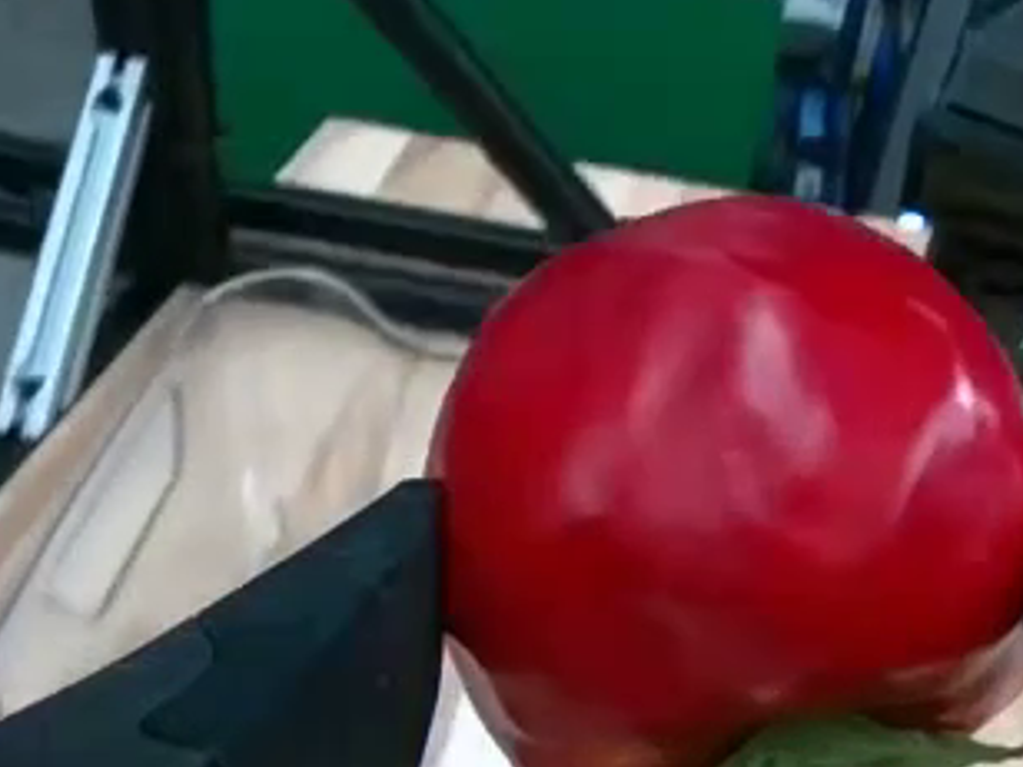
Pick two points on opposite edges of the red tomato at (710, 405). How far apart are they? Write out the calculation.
Physical size ≈ 4.8 cm
Edge pixels: (658, 214), (797, 716)
Size in pixels = √((797 − 658)² + (716 − 214)²) = 521 px
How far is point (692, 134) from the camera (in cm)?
150.4
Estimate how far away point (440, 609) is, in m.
0.095
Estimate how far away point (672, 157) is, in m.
1.522
